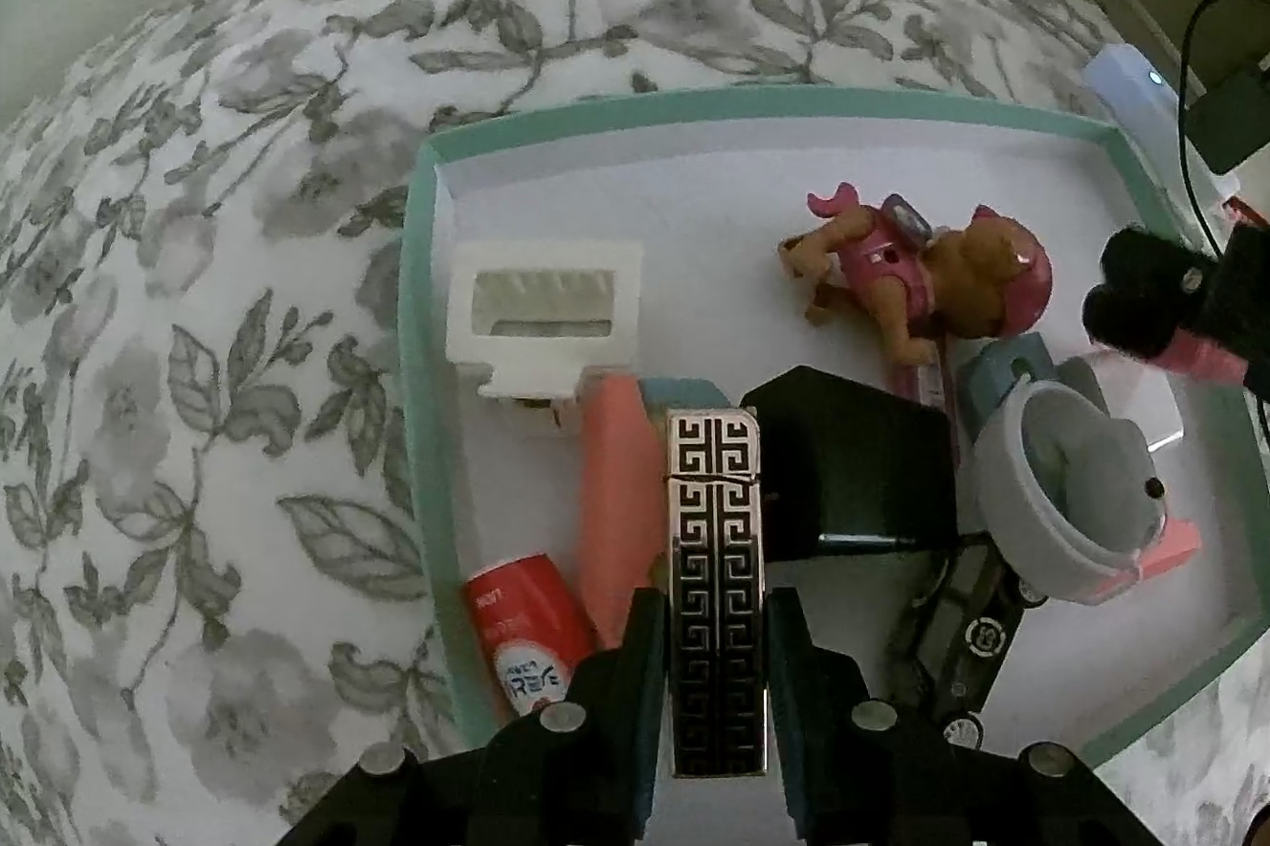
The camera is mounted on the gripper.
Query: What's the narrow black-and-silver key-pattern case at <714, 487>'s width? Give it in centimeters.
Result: The narrow black-and-silver key-pattern case at <714, 487>: about 1.8 cm.
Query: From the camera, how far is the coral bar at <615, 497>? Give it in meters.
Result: Approximately 0.138 m.
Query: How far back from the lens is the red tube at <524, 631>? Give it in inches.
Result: Somewhere near 5.1 in.
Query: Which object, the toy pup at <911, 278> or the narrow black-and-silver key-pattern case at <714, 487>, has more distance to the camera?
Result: Farther: the toy pup
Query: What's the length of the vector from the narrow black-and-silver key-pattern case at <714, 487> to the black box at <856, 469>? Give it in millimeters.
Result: Just about 35 mm.
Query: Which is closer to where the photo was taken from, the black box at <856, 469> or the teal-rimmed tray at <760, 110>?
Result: The nearer one is the black box.
